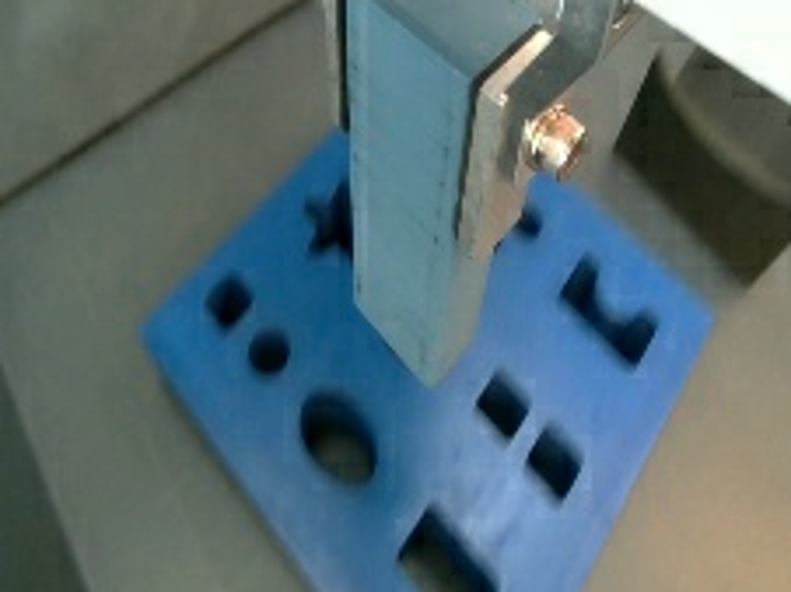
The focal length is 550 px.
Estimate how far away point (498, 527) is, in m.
0.26
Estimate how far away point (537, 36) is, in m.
0.11
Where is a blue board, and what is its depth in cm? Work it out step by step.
Position in the image: (463, 523)
Endpoints: (291, 556), (617, 229)
Size in pixels = √((617 − 291)² + (556 − 229)²) = 462 px
True size ≈ 22.6 cm
Depth = focal length × true size / size in pixels = 550 × 22.6 / 462 = 26.9 cm
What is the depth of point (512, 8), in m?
0.12
